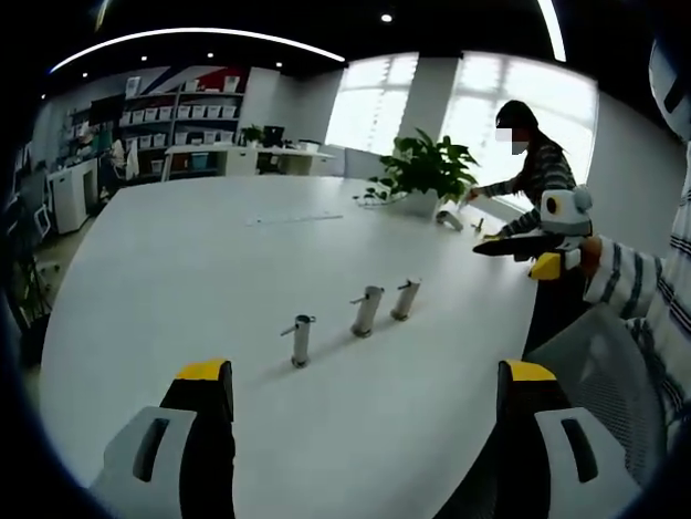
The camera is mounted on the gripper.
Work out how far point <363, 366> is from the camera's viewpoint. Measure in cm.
About 23.9 cm

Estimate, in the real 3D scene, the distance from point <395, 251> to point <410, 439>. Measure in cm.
About 41.9 cm

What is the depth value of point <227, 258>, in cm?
About 36.8 cm

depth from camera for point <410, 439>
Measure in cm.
About 16.4 cm

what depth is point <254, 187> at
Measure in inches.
About 31.7 in

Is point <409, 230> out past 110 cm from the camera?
No

